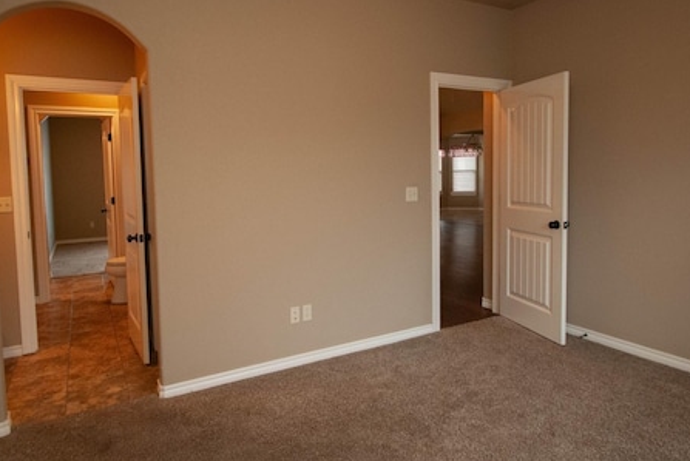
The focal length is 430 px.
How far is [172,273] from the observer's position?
8.42ft

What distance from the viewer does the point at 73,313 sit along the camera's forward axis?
4.24 m

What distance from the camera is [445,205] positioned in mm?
14820

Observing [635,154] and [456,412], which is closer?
[456,412]

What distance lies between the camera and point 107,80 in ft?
10.3

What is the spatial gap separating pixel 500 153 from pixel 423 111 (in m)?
0.90

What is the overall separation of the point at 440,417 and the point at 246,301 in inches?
52.8

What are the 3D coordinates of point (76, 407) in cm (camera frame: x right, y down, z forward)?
(-159, 104, 253)

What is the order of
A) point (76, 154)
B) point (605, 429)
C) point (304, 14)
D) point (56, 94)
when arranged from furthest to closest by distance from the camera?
point (76, 154)
point (56, 94)
point (304, 14)
point (605, 429)

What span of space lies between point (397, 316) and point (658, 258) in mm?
1842

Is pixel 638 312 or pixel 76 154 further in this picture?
pixel 76 154

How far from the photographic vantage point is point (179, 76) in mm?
2462

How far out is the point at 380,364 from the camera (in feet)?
10.2

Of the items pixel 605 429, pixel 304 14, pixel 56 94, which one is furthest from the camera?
pixel 56 94

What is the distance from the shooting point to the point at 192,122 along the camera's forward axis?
8.28ft

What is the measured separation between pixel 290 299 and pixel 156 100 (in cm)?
154

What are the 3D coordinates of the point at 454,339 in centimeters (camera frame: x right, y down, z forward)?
(84, 85, 353)

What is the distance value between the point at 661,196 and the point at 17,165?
455cm

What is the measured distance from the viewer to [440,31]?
11.3 ft

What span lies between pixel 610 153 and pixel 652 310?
1.15 meters

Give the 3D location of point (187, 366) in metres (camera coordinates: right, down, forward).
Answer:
(-0.98, 0.83, 2.68)

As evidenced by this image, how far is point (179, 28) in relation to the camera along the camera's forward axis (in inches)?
96.0

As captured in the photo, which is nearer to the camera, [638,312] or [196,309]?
[196,309]
